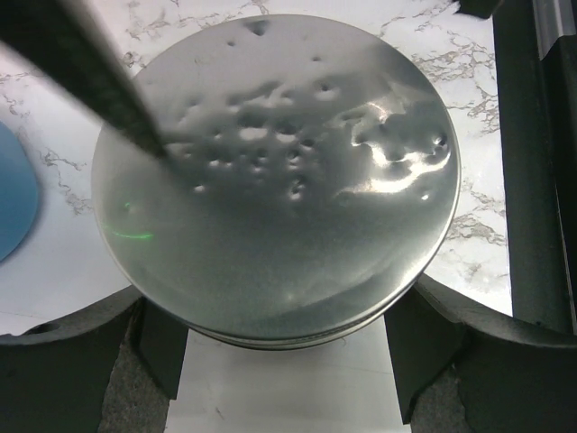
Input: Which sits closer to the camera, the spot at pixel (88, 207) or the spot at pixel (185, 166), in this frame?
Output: spot at pixel (185, 166)
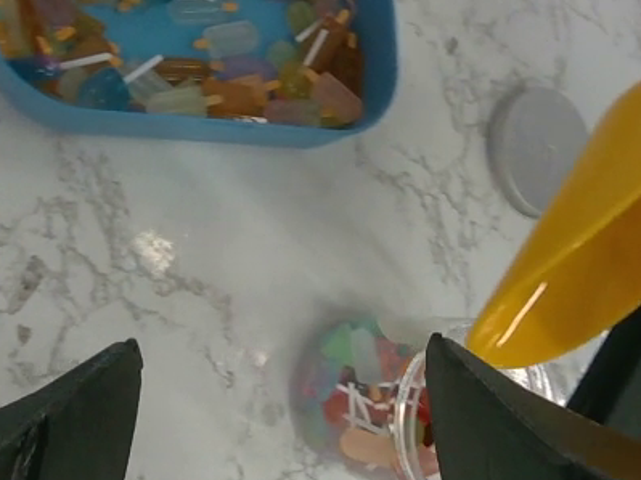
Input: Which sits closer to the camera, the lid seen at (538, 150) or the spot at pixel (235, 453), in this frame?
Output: spot at pixel (235, 453)
